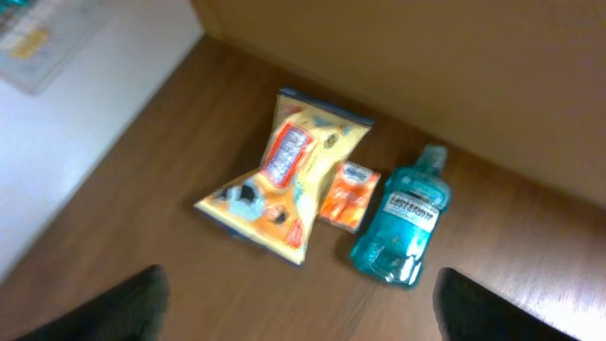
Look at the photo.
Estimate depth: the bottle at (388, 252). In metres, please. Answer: 0.343 m
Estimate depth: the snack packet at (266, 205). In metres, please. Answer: 0.331 m
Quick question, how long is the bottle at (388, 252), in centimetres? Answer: 17.5 cm
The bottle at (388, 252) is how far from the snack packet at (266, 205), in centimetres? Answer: 14.6 cm
